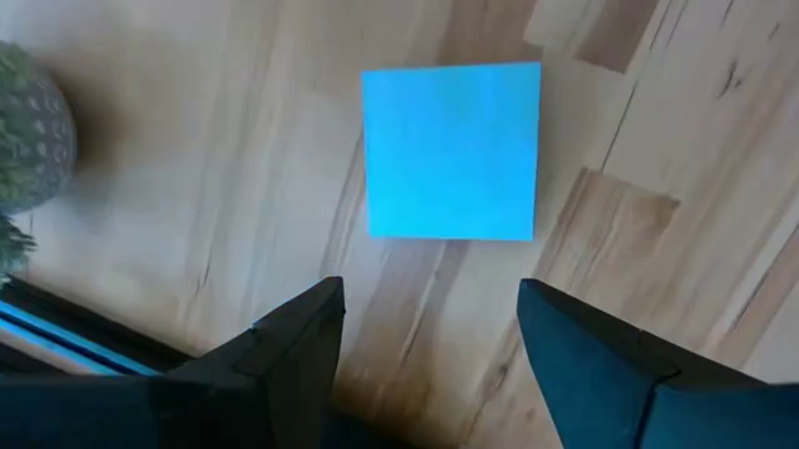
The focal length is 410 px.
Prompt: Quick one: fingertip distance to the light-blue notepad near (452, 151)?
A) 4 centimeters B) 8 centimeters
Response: B

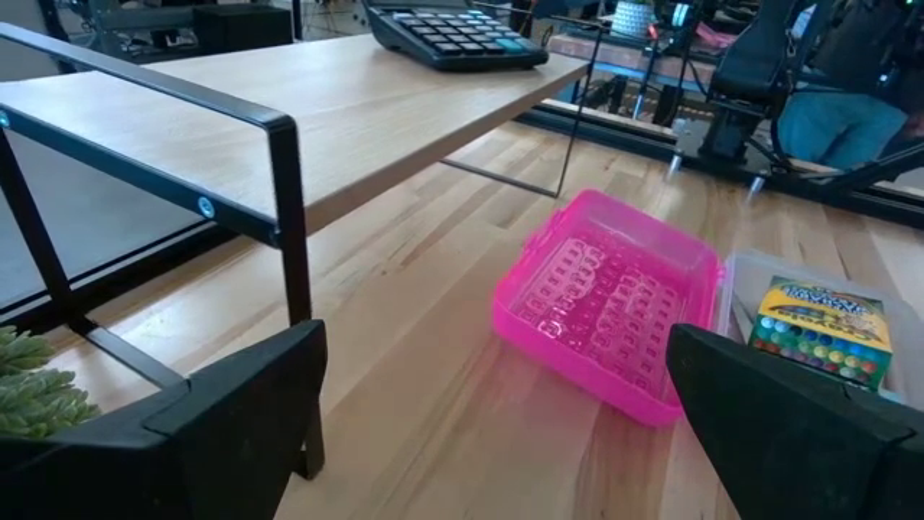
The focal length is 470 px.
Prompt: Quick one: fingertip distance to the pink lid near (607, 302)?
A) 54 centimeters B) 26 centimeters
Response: B

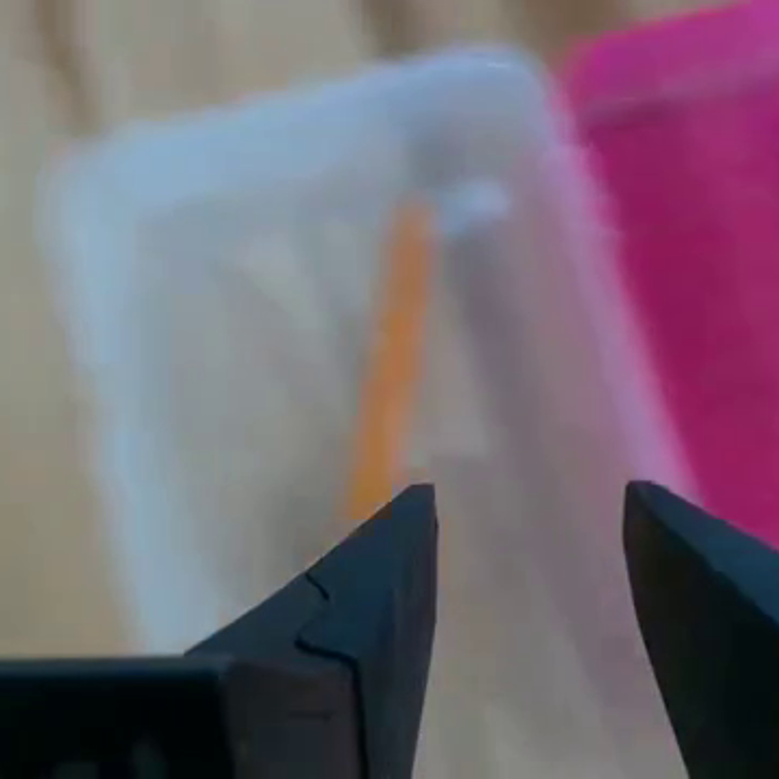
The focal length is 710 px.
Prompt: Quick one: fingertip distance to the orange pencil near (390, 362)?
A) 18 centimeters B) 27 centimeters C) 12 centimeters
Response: C

